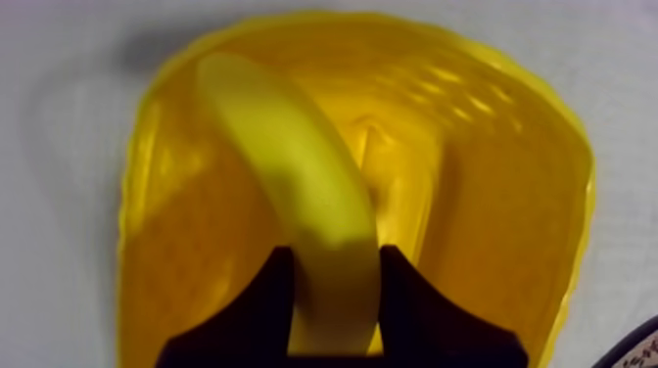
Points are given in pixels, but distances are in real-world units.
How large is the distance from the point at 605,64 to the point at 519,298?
21.9 centimetres

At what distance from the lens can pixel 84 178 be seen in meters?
0.26

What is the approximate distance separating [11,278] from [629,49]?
24.27 inches

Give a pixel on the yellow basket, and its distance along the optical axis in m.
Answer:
[489, 176], 0.195 m

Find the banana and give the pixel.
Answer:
(283, 157)

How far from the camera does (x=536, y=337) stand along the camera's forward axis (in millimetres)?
142

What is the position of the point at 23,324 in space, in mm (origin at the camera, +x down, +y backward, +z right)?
(140, -271, -311)

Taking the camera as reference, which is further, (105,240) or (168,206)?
(105,240)

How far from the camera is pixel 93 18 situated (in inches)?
10.08

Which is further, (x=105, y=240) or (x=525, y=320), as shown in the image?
(x=105, y=240)

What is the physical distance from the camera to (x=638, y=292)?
0.790 ft

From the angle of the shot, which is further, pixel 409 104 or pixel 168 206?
pixel 409 104

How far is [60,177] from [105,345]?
0.15 metres

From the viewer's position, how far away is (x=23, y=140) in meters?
0.26

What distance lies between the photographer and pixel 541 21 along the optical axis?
0.24 meters

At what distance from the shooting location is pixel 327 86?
8.27 inches

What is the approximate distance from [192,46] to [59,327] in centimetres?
27.9

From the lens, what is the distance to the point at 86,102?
25.9cm

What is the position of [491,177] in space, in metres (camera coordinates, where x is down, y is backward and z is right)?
(-0.005, -0.194, 0.089)
